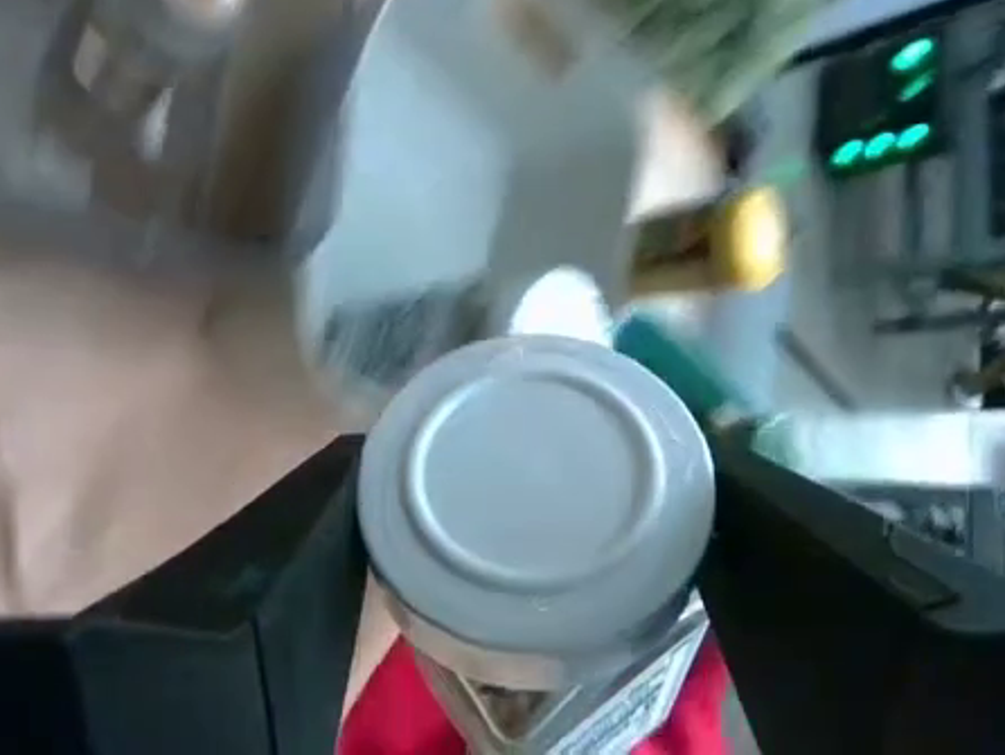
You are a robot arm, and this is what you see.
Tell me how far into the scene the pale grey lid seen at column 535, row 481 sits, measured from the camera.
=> 9.0 cm
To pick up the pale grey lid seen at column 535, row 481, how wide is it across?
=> 4.3 cm
